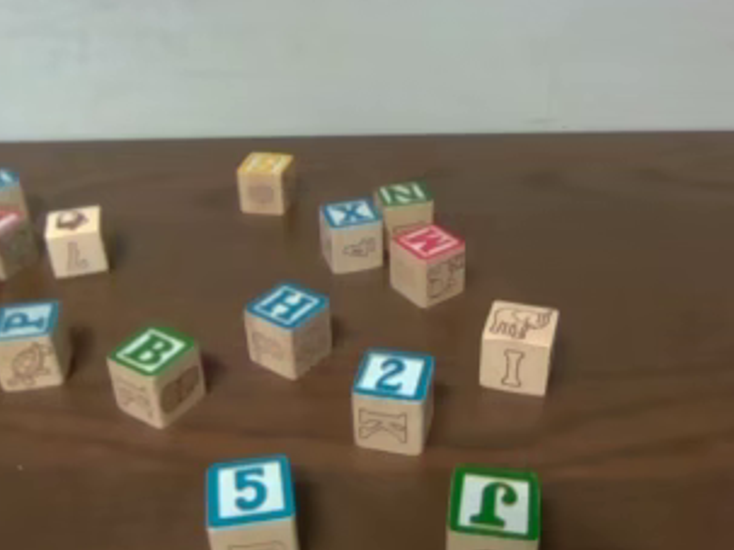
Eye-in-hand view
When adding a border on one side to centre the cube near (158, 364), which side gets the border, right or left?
Left.
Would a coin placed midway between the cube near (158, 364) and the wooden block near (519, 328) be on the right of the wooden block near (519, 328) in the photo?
No.
